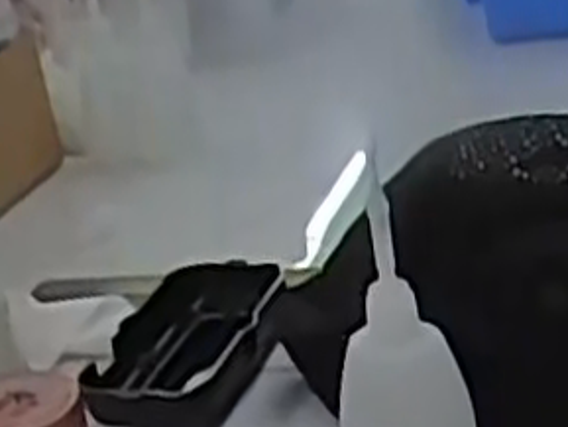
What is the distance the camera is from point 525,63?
102.4 centimetres

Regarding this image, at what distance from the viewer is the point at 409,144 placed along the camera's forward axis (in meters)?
1.12

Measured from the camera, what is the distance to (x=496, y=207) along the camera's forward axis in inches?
19.21

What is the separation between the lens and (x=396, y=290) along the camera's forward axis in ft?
1.43

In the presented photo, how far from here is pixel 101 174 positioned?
2.658ft

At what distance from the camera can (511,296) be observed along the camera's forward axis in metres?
0.45

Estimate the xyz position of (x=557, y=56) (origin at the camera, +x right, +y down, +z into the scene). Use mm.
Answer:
(202, -118, 1018)

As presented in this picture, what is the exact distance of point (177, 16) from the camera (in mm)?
1008

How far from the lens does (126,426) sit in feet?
1.71

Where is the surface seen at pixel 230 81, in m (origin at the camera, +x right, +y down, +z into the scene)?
(-0.036, -0.095, 1.030)

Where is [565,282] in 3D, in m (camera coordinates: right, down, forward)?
(0.091, 0.022, 0.444)

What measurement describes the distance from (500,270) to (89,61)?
0.47m

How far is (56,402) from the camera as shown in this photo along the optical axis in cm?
43.1

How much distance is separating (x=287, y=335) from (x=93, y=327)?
10.4 centimetres
